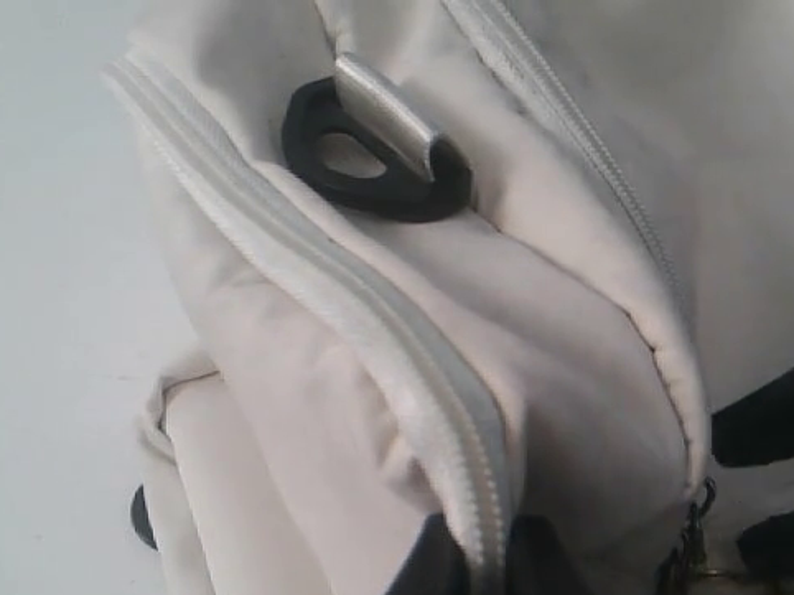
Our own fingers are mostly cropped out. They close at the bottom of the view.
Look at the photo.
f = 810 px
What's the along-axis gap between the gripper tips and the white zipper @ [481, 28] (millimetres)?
102 millimetres.
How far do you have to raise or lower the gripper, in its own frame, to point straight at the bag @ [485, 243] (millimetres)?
Up: 39 millimetres.
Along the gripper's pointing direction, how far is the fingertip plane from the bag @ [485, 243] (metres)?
0.048 metres.
